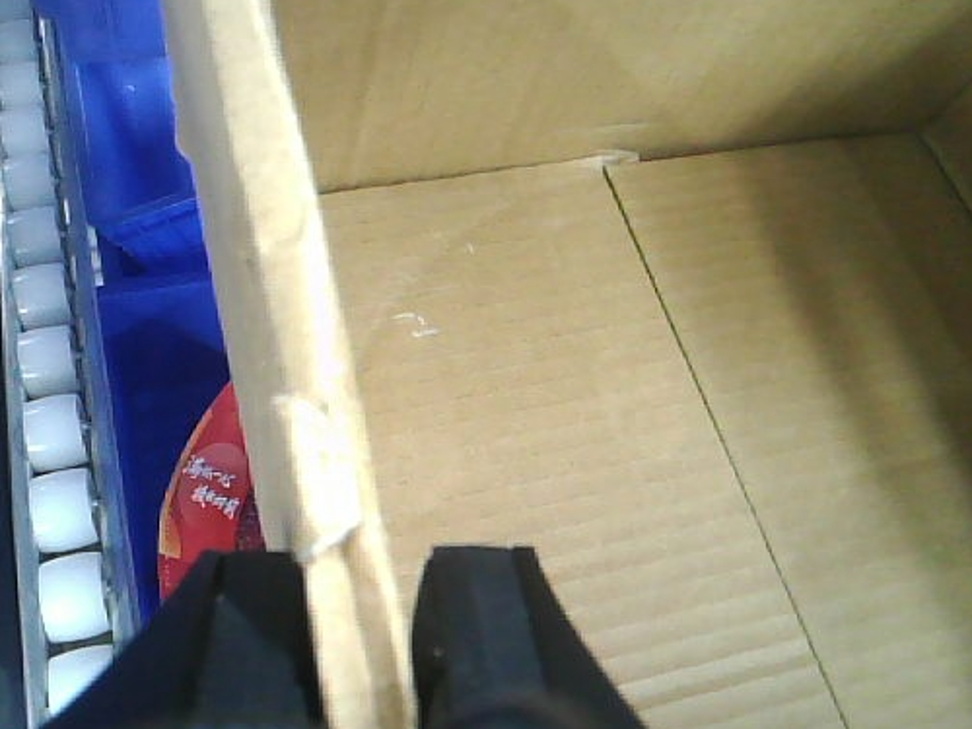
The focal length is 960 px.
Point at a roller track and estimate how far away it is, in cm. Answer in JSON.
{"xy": [51, 420], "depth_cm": 43.1}
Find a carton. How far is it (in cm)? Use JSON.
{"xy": [566, 500], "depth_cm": 31.2}
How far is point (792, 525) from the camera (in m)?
0.319
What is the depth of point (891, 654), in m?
0.308
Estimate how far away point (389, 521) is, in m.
0.298
